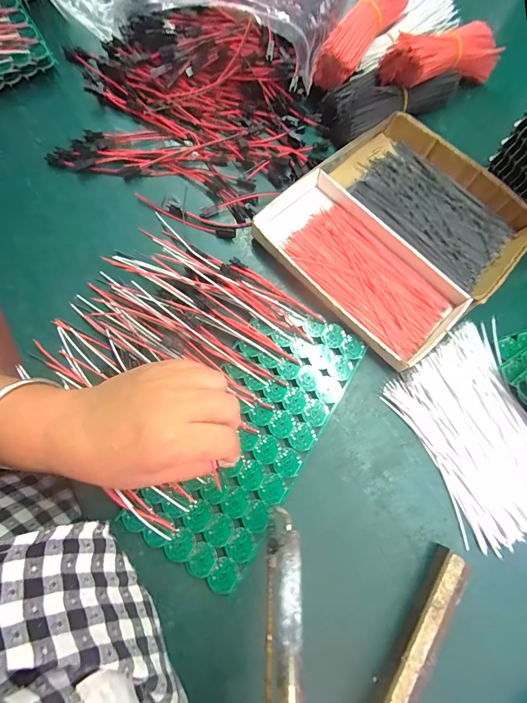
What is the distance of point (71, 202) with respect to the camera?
0.323 meters

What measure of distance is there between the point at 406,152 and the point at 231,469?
0.356m

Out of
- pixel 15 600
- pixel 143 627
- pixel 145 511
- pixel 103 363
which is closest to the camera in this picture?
pixel 15 600

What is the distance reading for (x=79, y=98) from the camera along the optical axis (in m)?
0.351

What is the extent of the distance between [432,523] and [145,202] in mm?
377

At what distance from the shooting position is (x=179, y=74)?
0.350 meters

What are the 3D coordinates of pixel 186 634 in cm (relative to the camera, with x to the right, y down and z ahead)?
(-5.3, 19.4, 23.6)

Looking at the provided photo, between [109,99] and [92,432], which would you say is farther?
[109,99]

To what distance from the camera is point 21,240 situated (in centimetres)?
31.1

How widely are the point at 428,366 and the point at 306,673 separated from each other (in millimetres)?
246

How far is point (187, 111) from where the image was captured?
35.2 centimetres

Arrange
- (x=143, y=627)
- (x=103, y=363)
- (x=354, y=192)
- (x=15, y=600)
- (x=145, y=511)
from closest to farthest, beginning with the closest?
1. (x=15, y=600)
2. (x=143, y=627)
3. (x=145, y=511)
4. (x=103, y=363)
5. (x=354, y=192)

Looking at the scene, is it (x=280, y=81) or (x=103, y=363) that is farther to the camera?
(x=280, y=81)

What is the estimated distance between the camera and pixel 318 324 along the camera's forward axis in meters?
0.299

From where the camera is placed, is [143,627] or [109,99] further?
[109,99]

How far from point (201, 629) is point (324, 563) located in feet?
0.320

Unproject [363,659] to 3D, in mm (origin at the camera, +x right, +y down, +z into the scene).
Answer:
(70, 215, 240)

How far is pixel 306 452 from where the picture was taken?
26.8 centimetres

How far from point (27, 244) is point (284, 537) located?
1.066 feet

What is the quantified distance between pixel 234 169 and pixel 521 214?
11.04 inches

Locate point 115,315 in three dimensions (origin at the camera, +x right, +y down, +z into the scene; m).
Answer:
(-0.123, -0.030, 0.284)

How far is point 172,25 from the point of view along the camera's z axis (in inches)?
13.32

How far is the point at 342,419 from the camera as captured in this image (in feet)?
0.931
